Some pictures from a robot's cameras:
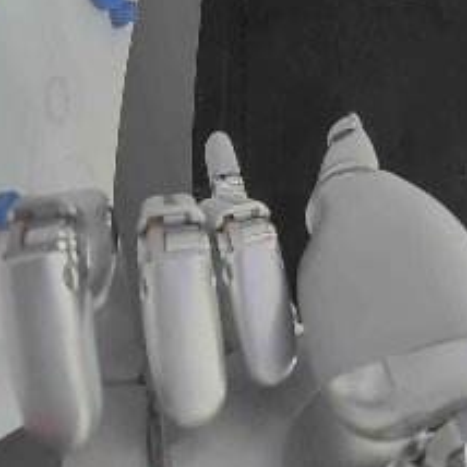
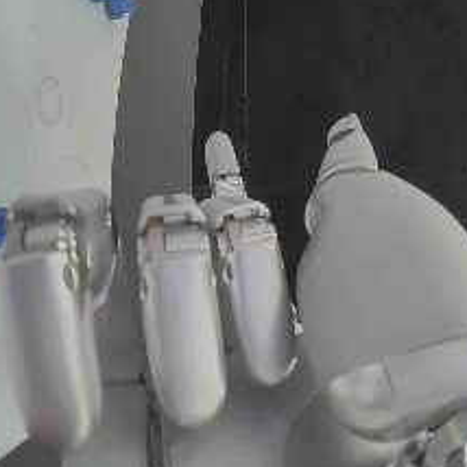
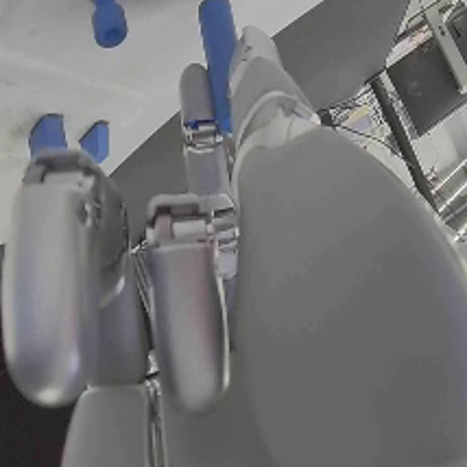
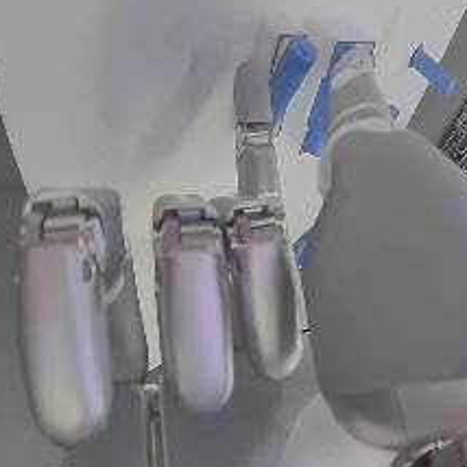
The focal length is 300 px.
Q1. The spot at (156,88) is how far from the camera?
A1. about 11.9 centimetres

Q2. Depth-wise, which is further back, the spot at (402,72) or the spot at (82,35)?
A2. the spot at (402,72)

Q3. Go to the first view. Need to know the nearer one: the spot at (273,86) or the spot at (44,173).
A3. the spot at (44,173)

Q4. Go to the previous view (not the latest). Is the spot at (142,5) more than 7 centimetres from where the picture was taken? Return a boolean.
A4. true

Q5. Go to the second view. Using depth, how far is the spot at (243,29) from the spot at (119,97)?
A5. about 84.6 centimetres

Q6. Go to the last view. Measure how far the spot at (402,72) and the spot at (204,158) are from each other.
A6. about 19.2 centimetres

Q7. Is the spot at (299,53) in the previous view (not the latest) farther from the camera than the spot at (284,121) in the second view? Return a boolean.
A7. false

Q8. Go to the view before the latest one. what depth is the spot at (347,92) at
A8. about 54.6 centimetres

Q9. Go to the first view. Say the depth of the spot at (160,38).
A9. about 38.4 centimetres

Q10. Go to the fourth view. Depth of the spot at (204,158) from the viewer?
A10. about 16.4 centimetres

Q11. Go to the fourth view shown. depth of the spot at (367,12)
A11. about 14.5 centimetres

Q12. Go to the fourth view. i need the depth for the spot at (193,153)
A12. about 15.7 centimetres

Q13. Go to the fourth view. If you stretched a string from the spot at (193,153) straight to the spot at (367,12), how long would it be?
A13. about 12.7 centimetres

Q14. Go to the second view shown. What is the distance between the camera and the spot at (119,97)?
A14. about 26.9 centimetres

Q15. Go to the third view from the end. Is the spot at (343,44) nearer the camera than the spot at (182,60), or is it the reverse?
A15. the spot at (182,60)

